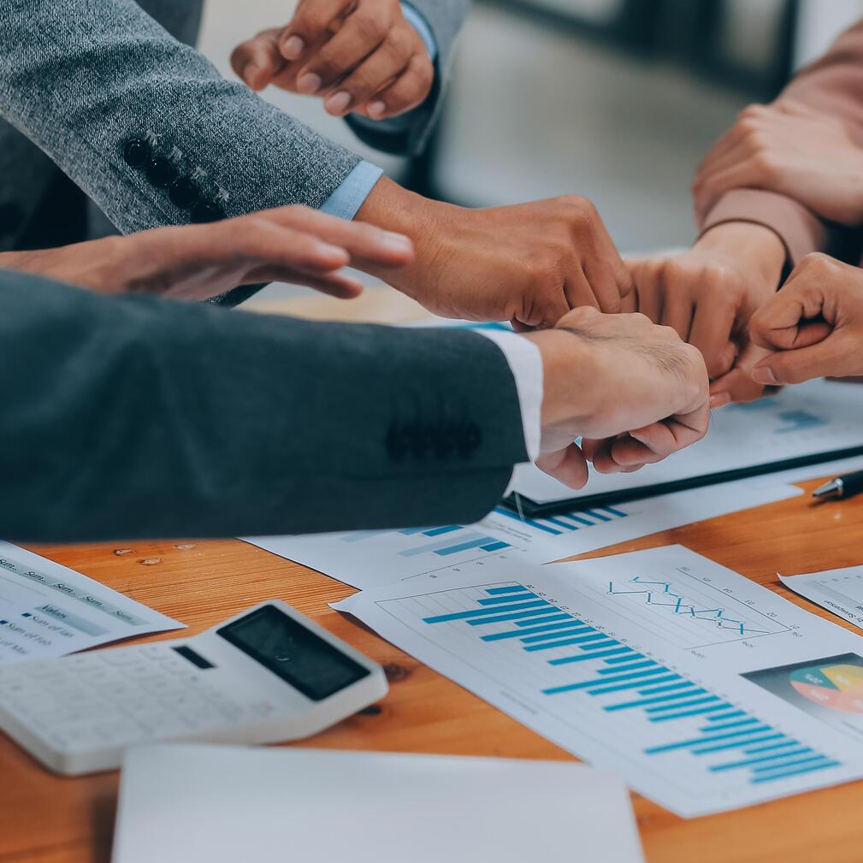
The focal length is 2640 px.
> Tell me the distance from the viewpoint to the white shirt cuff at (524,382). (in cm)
It's 122.3 cm away.
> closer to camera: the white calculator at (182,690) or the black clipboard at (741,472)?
I'd say the white calculator.
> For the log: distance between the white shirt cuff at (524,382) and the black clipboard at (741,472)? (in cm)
Roughly 26.3 cm.
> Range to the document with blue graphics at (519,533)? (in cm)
I'd say 136.2 cm.
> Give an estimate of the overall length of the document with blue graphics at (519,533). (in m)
Probably 0.285 m.
